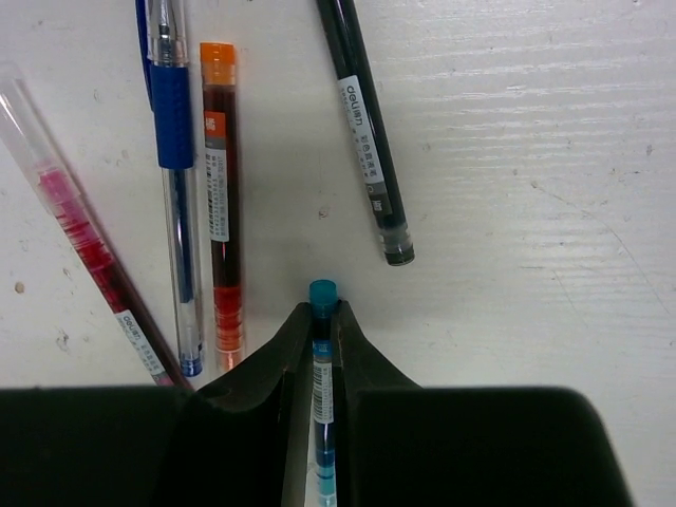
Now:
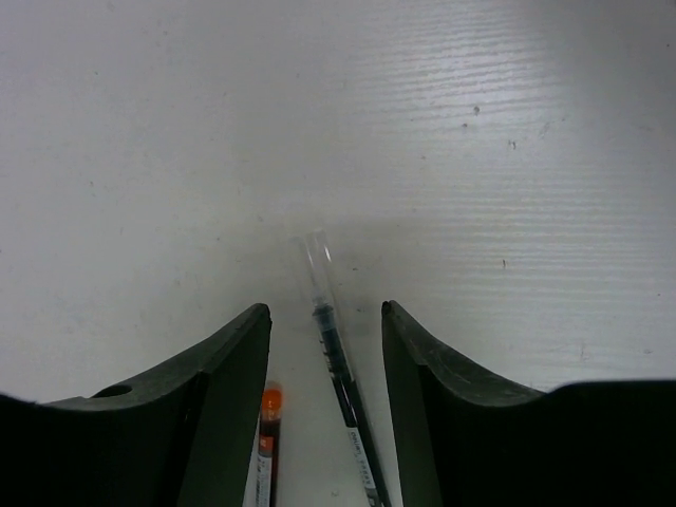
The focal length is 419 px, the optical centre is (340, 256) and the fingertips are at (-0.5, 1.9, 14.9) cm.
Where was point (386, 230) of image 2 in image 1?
out of view
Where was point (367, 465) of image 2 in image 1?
[372, 146]
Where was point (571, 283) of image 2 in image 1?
out of view
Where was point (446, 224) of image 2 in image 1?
out of view
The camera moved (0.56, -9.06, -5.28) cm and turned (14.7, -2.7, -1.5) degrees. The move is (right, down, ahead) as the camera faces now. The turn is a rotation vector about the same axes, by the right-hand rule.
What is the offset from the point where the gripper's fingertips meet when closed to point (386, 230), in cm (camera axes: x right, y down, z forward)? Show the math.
In image 1: out of view, so can't triangulate
Depth by eye: about 16.5 cm
Right of the camera = (x - centre x) * depth / focal length = (386 - 340) * 16.5 / 419 = 1.8 cm
Down from the camera = (y - centre y) * depth / focal length = (230 - 256) * 16.5 / 419 = -1.0 cm
Offset = (right, down, depth) - fingertips = (1.8, -1.0, 16.5) - (-0.5, 1.9, 14.9) = (2.3, -2.9, 1.6) cm
Is that point where the fingertips would close? no
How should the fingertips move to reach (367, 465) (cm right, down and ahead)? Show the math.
In image 1: (372, 146)
Lens distortion: small
Without the rotation = (372, 146) rotated by (-14.7, 2.7, 1.5) degrees = (392, 257)
Shift in y = 257 - 465 = -208 px
Pixels from centre = 257 - 256 = 1 px
Depth = (focal length * move down - pixels from centre * move ahead) / shift = (419 * (-9.06) - 1 * (-5.28)) / (-208) = (-3796.14 - (-5.28)) / (-208) = -3790.86 / (-208) = 18.2 cm
Right of the camera = (x - centre x) * depth / focal length = (367 - 340) * 18.2 / 419 = 1.2 cm
Down from the camera = (y - centre y) * depth / focal length = (465 - 256) * 18.2 / 419 = 9.1 cm
Offset = (right, down, depth) - fingertips = (1.2, 9.1, 18.2) - (-0.5, 1.9, 14.9) = (1.7, 7.2, 3.3) cm
Is that point where the fingertips would close? no
